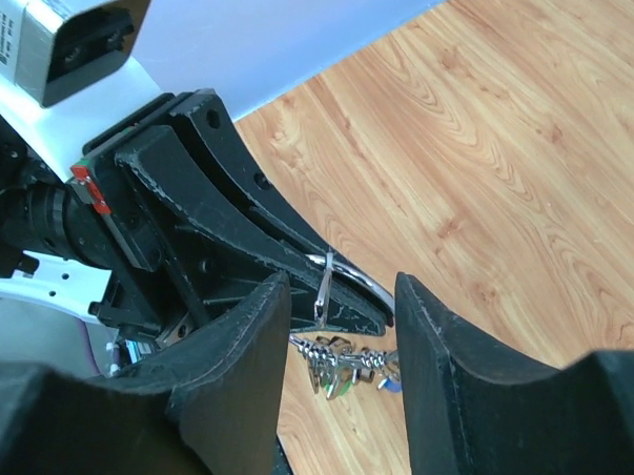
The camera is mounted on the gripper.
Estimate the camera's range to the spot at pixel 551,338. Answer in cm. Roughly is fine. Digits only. 45
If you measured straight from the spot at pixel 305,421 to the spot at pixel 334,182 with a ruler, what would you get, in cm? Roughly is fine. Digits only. 29
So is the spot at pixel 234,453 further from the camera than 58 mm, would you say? Yes.
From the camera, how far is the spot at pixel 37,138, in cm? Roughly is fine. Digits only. 15
